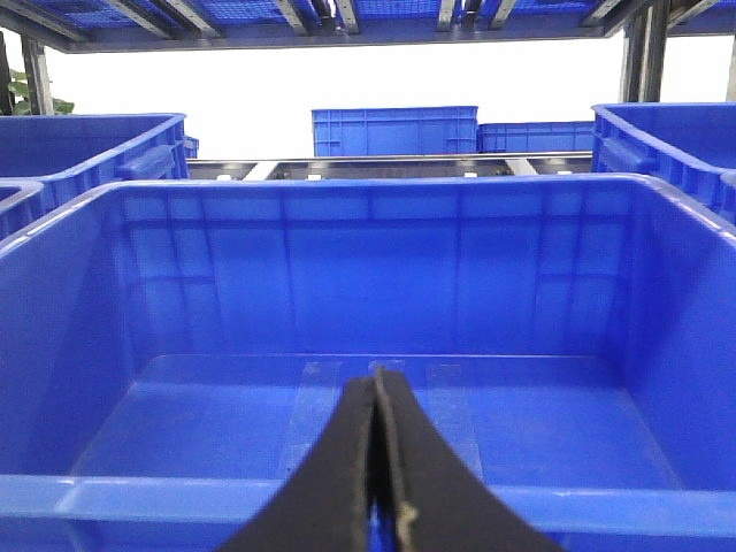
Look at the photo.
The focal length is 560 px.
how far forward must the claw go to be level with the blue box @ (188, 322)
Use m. 0.337 m
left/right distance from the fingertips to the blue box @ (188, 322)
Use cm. 15.3 cm to the left
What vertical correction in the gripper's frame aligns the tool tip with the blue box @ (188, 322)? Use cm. 14.5 cm down
